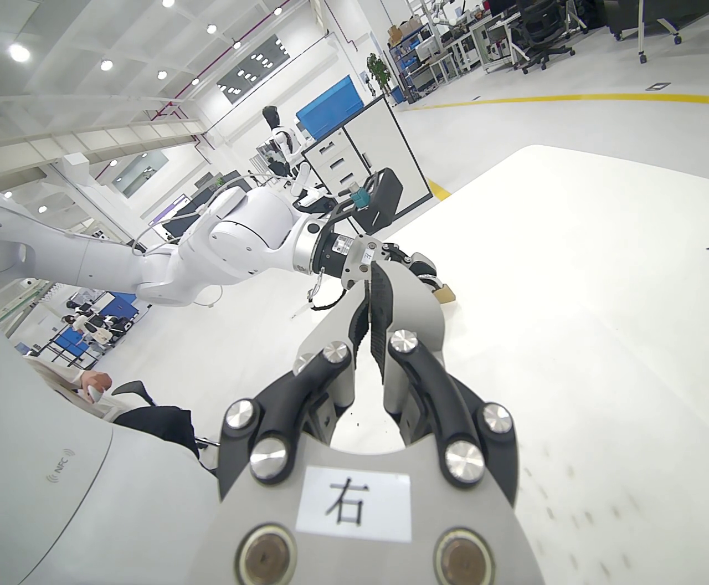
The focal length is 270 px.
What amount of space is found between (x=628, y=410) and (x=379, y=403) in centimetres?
23.8

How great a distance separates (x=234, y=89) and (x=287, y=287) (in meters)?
5.387

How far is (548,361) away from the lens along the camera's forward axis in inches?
9.75

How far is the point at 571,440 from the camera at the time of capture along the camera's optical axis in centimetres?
19.6

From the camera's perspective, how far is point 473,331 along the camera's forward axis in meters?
0.323

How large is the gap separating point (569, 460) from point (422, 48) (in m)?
6.722

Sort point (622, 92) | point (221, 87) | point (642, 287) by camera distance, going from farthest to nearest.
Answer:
1. point (221, 87)
2. point (622, 92)
3. point (642, 287)

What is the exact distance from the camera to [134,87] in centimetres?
421.5

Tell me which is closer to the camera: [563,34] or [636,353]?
[636,353]

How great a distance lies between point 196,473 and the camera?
0.383 meters

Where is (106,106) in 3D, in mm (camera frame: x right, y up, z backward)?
(-4249, 2859, -4048)

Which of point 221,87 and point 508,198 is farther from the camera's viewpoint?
point 221,87

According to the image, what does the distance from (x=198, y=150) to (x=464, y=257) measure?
698.8 cm

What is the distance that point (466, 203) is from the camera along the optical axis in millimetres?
538

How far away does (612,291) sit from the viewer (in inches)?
10.08

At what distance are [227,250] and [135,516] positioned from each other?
13.66 inches

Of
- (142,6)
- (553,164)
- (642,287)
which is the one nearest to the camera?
(642,287)

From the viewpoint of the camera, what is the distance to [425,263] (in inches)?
13.47

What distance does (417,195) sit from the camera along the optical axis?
239.7 cm

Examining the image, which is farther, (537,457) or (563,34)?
(563,34)

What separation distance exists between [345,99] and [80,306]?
16.704 feet

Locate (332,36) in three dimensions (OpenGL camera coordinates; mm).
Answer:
(-539, 5116, -5427)

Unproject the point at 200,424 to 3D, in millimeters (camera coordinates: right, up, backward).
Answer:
(-1166, -1101, -1874)
